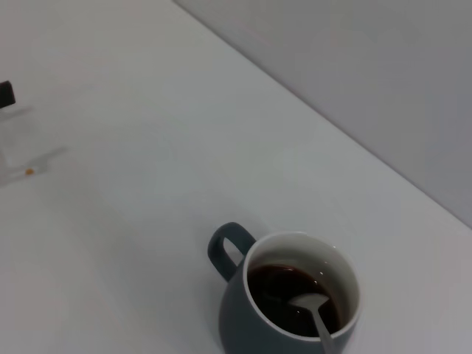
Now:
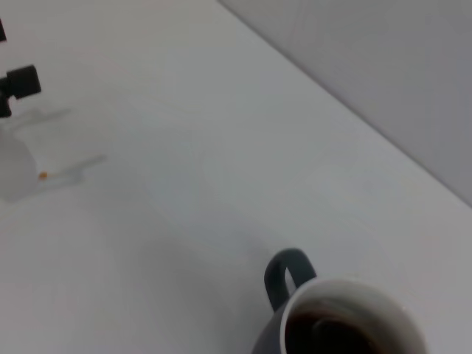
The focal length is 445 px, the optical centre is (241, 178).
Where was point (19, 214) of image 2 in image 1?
out of view
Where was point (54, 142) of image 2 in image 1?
[21, 138]
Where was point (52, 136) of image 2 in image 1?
[19, 132]
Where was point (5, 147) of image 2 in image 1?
out of view
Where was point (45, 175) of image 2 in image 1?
[15, 168]
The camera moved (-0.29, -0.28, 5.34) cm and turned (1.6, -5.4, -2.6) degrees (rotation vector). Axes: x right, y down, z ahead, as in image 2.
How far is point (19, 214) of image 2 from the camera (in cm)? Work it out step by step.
In image 1: out of view, so can't triangulate
Estimated depth ≈ 34.2 cm
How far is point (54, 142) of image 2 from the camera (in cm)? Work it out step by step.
In image 1: (21, 138)
Lens distortion: small
Corrected for the turn = (21, 138) rotated by (-1.6, 5.4, 2.6) degrees = (73, 143)
Shift in x = 73 - 54 = 19 px
Pixels from centre = 73 - 241 = -168 px
Depth = (focal length · move right - pixels from centre · move ahead) / shift = (445 · (-0.29) - (-168) · 5.34) / 19 = (-129.05 - (-897.12)) / 19 = 768.07 / 19 = 40.4 cm
